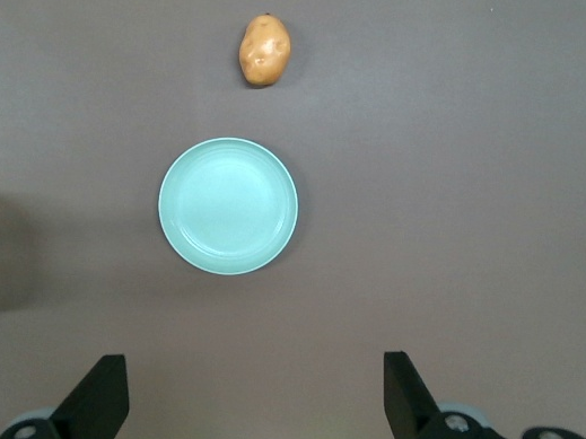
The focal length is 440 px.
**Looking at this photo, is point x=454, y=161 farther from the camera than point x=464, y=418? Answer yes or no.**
yes

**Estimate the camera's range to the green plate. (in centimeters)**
63.5

